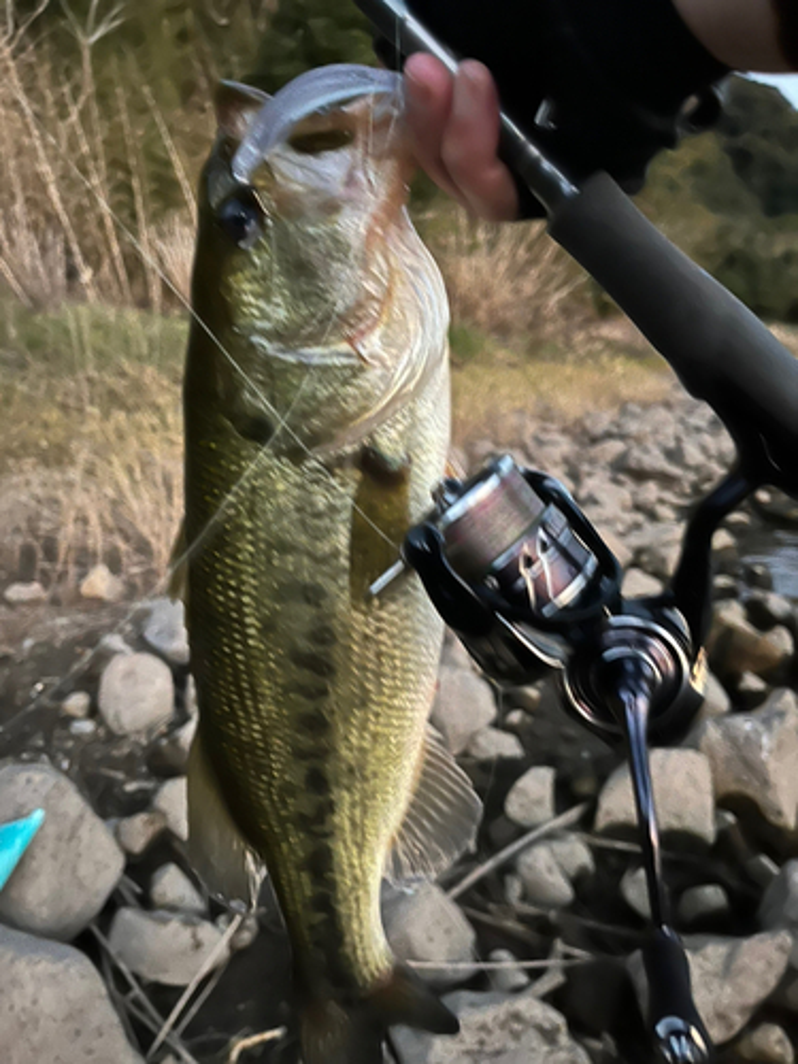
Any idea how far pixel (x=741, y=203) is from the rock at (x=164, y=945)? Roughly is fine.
It comes to 957 millimeters.

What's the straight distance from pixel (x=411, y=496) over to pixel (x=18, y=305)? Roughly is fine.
About 307 millimeters apart.

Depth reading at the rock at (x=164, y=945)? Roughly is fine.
Approximately 906 millimeters.

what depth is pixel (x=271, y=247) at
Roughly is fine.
Roughly 716 millimeters.

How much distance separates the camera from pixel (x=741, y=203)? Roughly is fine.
That's 1209 millimeters.

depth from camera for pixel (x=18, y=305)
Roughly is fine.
768 millimeters or so.

